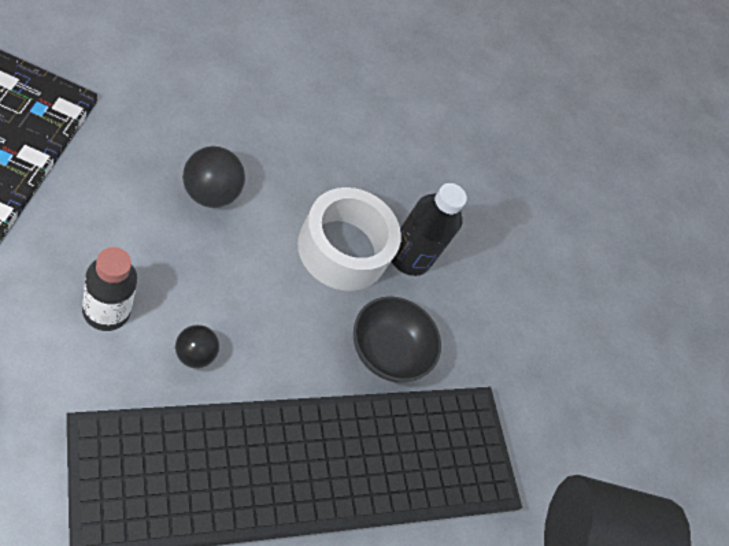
which farther the bottle at (108, 290) vs the bowl at (396, 340) - the bowl
which farther point (444, 482) vs point (251, 85) - point (251, 85)
which farther point (193, 56) vs the ball at (196, 346) - point (193, 56)
